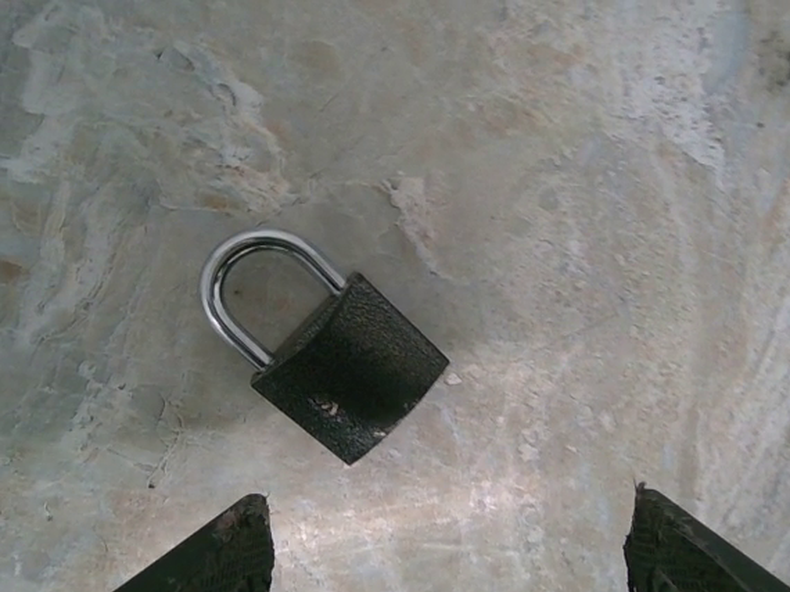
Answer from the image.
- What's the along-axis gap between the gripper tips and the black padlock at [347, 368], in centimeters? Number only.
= 2.5
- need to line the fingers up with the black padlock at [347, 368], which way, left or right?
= left
